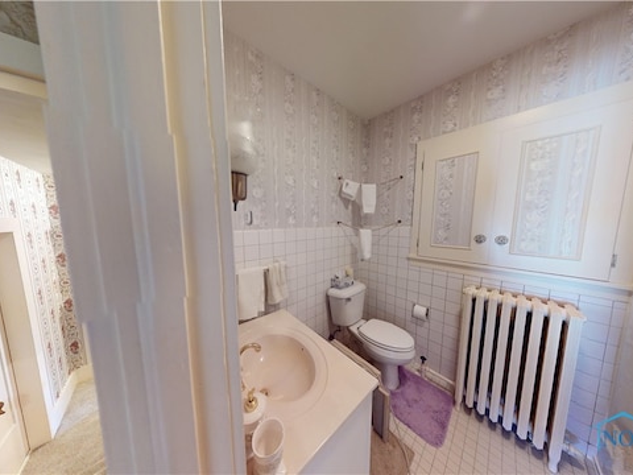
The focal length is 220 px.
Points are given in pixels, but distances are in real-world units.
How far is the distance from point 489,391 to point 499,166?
4.28ft

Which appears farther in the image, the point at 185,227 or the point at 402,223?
the point at 402,223

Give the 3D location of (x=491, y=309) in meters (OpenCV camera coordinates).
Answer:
(0.96, 0.40, 1.23)

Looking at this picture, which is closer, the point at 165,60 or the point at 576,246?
the point at 165,60

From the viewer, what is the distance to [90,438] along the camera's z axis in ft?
4.04

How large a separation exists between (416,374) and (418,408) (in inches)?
10.5

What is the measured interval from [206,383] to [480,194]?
157 cm

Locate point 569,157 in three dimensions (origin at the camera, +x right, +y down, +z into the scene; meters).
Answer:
(1.19, -0.38, 1.05)

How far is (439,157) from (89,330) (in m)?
1.71

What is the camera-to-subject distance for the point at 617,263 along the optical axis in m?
1.00

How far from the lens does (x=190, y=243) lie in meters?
0.24

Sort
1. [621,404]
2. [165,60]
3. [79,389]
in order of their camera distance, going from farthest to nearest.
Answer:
[79,389], [621,404], [165,60]

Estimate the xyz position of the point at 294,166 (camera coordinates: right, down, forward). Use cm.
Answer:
(-14, -46, 143)

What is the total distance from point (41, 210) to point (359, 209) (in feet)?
6.91

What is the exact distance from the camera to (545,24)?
3.37 ft

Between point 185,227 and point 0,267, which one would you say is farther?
point 0,267

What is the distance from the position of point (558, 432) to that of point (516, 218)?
41.5 inches

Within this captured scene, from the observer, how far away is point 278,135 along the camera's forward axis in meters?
1.35

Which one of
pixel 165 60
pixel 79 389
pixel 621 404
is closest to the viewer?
pixel 165 60

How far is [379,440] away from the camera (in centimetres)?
124

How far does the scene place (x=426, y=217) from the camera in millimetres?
1514

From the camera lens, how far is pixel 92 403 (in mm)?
1589

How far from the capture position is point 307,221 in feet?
4.97
